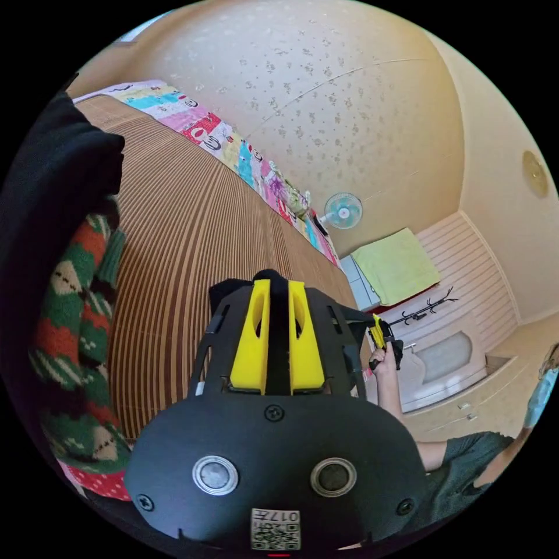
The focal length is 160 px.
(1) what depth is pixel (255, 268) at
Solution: 0.580m.
